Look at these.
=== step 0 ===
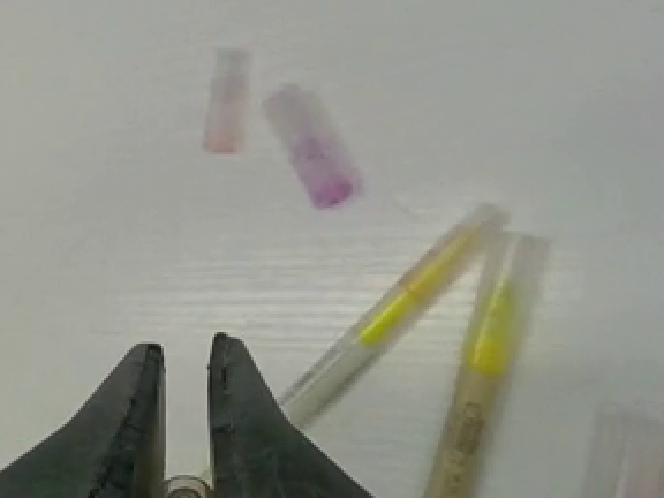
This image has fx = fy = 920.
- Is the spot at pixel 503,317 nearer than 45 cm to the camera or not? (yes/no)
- Yes.
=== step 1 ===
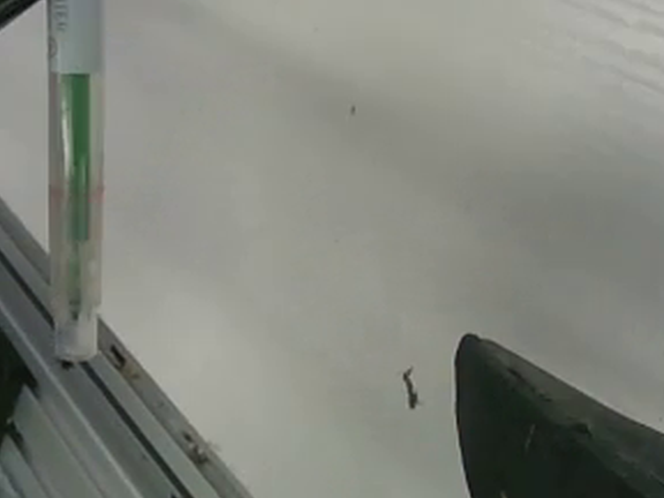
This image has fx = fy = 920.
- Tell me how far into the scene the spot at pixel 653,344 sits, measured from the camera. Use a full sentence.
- The estimated depth of the spot at pixel 653,344 from the camera is 22.7 cm.
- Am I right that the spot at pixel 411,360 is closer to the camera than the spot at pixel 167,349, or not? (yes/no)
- Yes.
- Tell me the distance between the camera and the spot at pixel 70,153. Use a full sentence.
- From the look of it, the spot at pixel 70,153 is 15.5 cm from the camera.
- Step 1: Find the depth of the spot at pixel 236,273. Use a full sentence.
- Relative to the camera, the spot at pixel 236,273 sits at a depth of 33.7 cm.
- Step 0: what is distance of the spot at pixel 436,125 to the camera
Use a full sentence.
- The spot at pixel 436,125 has a depth from the camera of 27.1 cm.
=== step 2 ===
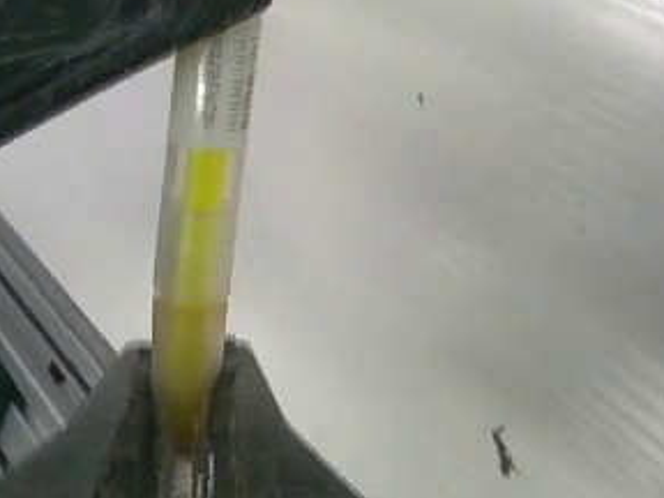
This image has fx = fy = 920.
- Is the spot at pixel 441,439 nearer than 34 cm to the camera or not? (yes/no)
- Yes.
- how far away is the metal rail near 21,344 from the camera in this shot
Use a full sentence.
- The metal rail near 21,344 has a depth from the camera of 37.4 cm.
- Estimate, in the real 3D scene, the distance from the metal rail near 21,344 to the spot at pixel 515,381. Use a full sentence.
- A string stretched from the metal rail near 21,344 to the spot at pixel 515,381 would measure 23.3 cm.
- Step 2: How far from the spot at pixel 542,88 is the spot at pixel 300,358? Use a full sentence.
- The spot at pixel 300,358 and the spot at pixel 542,88 are 10.3 cm apart.
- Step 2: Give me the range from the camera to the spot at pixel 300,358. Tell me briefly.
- The spot at pixel 300,358 sits 26.7 cm from the camera.
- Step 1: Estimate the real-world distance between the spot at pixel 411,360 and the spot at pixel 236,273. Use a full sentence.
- Taking depth into account, the spot at pixel 411,360 and the spot at pixel 236,273 are 8.8 cm apart.
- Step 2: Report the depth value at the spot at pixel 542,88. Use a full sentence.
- The camera is separated from the spot at pixel 542,88 by 21.7 cm.
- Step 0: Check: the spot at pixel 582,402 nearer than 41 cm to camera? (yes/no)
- Yes.
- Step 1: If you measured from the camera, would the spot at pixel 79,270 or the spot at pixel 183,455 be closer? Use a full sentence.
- Of the spot at pixel 79,270 and the spot at pixel 183,455, nearest the camera position is the spot at pixel 79,270.
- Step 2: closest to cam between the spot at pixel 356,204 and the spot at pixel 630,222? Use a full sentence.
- Measured from the camera, the closer of the spot at pixel 356,204 and the spot at pixel 630,222 is the spot at pixel 630,222.
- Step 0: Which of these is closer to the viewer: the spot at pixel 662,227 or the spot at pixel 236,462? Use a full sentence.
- Looking at the spot at pixel 662,227 and the spot at pixel 236,462, what sits nearer the lens is the spot at pixel 236,462.
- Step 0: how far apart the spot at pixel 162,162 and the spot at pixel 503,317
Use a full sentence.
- The spot at pixel 162,162 and the spot at pixel 503,317 sit about 12.4 cm from each other.
